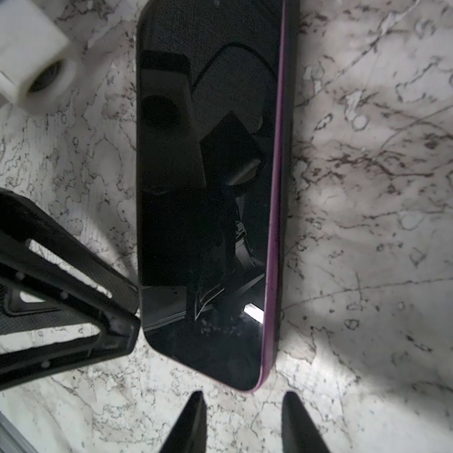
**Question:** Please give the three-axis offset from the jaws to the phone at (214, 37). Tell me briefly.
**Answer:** Should be 10mm left, 102mm up and 71mm forward.

